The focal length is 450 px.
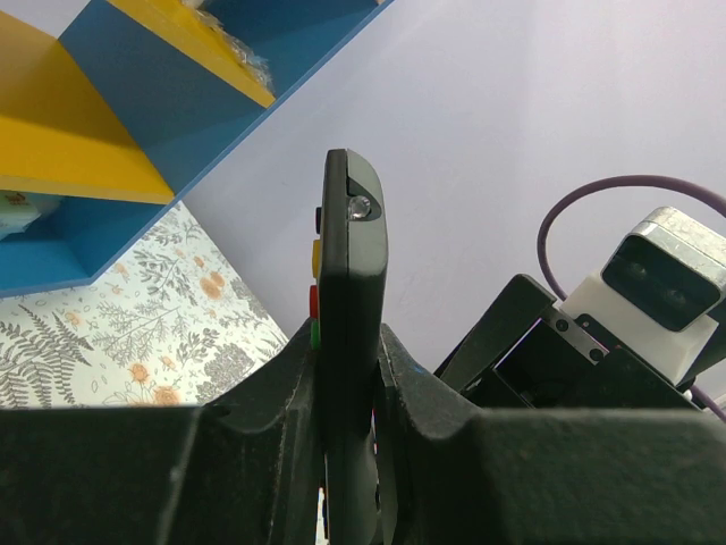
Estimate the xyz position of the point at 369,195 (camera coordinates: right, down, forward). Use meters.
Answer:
(0.003, -0.018, 0.098)

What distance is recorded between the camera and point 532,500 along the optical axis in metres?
0.030

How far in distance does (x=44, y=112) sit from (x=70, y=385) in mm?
219

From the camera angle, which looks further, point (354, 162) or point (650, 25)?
point (650, 25)

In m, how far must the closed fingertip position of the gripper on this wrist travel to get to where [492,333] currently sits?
0.090

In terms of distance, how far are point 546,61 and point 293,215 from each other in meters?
0.483

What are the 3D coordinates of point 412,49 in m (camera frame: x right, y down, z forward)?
(0.096, -0.374, 0.729)

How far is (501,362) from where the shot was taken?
21.4 centimetres

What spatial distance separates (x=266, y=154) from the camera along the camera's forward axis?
31.24 inches

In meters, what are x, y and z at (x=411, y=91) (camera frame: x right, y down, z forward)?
(0.095, -0.308, 0.737)

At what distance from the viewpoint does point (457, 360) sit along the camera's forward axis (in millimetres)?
208

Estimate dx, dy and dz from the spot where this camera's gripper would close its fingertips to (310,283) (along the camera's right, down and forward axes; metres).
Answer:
(-0.078, -0.006, 0.658)

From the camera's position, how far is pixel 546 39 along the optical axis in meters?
0.693

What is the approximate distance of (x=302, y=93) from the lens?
2.524ft

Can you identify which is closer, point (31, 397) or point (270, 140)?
point (31, 397)

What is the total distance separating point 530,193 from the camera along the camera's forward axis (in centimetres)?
72.6

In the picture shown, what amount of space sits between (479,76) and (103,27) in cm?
53.9

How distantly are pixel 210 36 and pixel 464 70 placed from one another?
1.716 feet

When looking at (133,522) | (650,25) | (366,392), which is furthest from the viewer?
(650,25)

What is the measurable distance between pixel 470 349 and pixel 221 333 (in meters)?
0.470

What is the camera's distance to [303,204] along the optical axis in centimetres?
79.3

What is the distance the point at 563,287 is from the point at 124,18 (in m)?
0.702

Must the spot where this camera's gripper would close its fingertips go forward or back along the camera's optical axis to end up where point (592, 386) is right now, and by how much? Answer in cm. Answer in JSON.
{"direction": "forward", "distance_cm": 4.7}

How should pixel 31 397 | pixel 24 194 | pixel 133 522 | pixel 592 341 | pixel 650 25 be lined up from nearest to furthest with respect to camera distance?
pixel 133 522 < pixel 592 341 < pixel 31 397 < pixel 24 194 < pixel 650 25

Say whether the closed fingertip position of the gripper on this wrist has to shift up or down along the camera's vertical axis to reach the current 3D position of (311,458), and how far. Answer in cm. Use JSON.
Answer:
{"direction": "down", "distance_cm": 1.8}

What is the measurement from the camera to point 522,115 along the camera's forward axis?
71.2cm

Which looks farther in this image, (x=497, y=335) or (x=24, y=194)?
(x=24, y=194)
